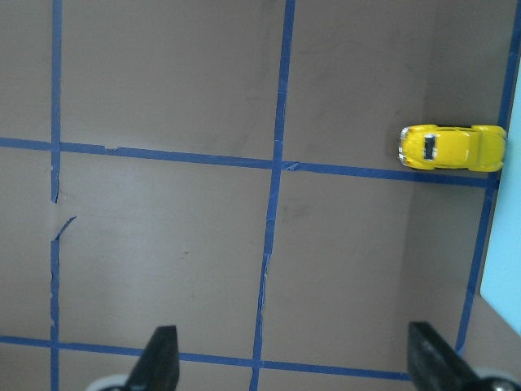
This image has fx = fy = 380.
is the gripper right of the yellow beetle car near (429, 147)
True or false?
False.

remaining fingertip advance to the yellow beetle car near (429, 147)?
Approximately 230 millimetres.

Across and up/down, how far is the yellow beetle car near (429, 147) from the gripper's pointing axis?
157 millimetres to the right, 87 millimetres up.

